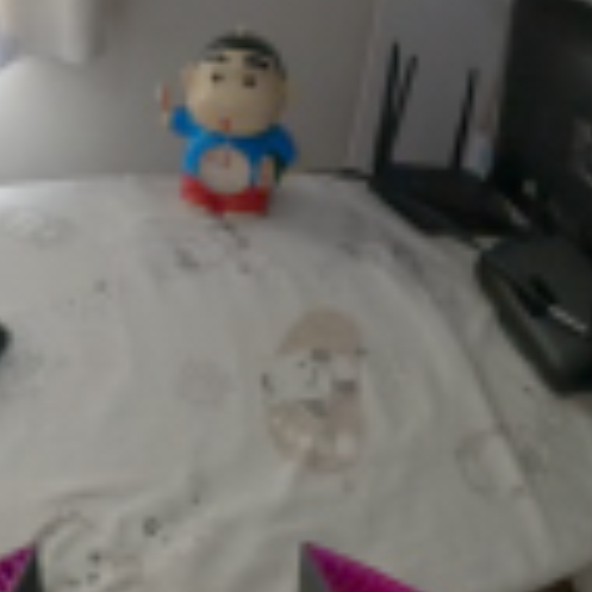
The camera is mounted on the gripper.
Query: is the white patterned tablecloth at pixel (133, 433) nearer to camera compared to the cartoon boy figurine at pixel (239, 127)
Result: Yes.
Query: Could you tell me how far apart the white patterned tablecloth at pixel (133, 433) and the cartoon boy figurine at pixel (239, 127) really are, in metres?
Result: Approx. 0.352 metres.
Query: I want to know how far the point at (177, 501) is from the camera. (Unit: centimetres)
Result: Approx. 36.4 centimetres.
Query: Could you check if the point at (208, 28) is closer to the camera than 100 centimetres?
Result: Yes.
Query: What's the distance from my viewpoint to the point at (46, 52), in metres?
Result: Approx. 0.730 metres.
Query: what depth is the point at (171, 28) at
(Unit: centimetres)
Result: Approx. 79.9 centimetres.
